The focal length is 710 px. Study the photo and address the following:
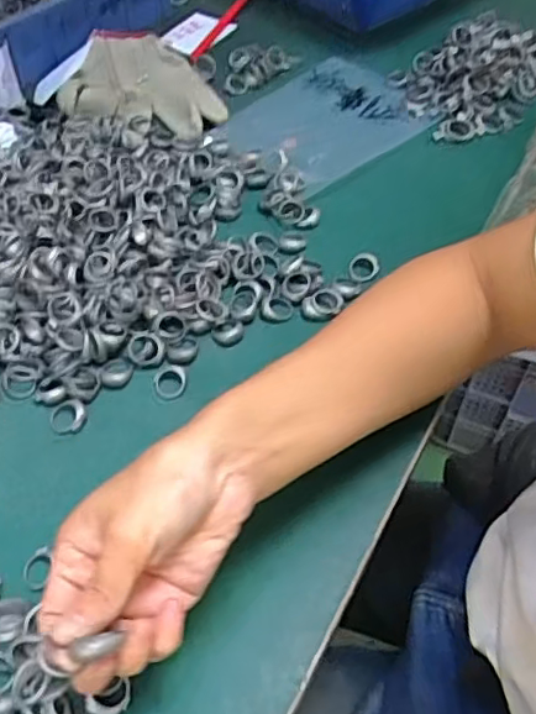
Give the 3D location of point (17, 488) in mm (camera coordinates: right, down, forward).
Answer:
(-149, 79, 418)

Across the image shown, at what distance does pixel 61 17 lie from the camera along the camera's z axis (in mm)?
686

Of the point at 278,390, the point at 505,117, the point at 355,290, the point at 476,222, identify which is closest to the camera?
the point at 278,390

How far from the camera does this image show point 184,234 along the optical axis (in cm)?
55.1

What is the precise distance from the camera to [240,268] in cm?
53.0

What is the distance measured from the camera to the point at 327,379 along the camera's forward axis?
36.6 cm

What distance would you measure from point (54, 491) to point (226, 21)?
1.882ft

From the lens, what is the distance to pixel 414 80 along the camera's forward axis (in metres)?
0.689

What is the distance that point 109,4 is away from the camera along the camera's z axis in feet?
2.386

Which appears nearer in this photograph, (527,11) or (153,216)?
(153,216)

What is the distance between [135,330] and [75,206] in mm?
136

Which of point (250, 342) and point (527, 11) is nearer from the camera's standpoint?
point (250, 342)

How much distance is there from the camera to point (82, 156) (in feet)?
1.956

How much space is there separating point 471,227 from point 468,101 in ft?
0.490

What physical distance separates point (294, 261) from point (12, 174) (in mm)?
258

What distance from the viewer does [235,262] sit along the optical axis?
531 mm

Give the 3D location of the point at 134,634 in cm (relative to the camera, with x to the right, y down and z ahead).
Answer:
(-5.6, 11.7, 29.5)

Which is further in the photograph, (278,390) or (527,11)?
(527,11)

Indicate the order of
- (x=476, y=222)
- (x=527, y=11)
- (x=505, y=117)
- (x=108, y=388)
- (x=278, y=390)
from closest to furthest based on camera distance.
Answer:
(x=278, y=390) < (x=108, y=388) < (x=476, y=222) < (x=505, y=117) < (x=527, y=11)

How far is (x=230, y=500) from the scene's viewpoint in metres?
0.325

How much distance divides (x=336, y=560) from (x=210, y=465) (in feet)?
0.386

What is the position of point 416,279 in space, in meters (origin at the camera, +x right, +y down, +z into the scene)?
(0.085, -0.044, 0.412)

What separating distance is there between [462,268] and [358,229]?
0.555 feet
